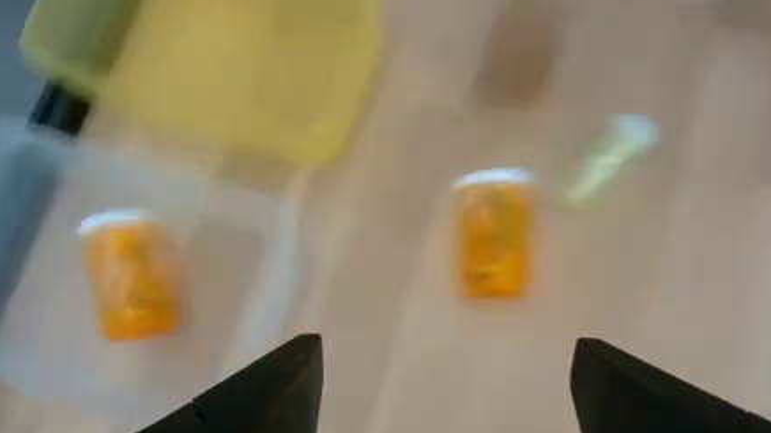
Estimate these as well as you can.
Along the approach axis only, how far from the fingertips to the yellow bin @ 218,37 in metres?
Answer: 0.312 m
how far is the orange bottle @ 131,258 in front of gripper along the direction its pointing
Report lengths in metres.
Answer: 0.201 m
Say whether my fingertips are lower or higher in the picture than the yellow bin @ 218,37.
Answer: lower
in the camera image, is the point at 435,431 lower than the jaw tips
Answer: yes
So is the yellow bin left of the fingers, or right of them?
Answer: left
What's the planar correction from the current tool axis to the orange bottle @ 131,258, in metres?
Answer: left by 0.158 m, down by 0.047 m
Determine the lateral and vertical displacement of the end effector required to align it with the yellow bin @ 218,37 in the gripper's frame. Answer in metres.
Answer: left by 0.131 m, up by 0.070 m
